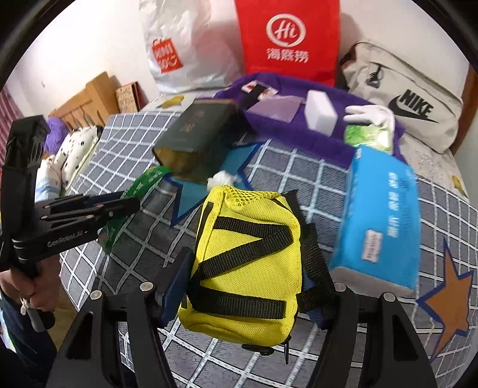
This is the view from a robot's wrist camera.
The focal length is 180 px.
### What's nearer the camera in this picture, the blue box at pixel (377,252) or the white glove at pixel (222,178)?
The blue box is in front.

